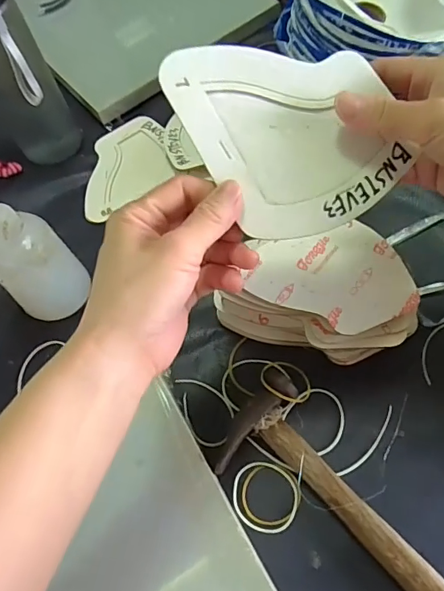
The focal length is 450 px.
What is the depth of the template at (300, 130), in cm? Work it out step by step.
Opposite edges: (160, 66), (414, 160)
Real span ≈ 15.6 cm
Span in the image = √((414 − 160)² + (160 − 66)²) = 271 px
Depth = focal length × real span ÷ span in the image = 450 × 15.6 ÷ 271 = 25.9 cm
